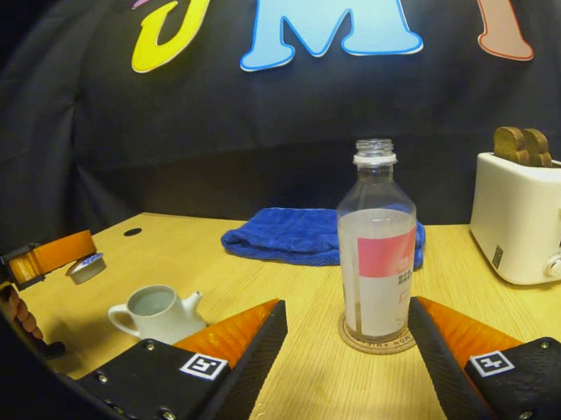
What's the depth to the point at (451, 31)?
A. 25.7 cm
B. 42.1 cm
A
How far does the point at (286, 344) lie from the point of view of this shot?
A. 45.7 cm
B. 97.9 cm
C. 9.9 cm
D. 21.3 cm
D
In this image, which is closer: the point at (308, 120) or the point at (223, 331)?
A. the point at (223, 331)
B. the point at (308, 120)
A
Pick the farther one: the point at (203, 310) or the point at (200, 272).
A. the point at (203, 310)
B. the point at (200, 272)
B
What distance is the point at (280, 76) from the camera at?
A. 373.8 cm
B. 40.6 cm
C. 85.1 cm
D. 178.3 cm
B
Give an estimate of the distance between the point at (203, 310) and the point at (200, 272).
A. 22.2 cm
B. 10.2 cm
B
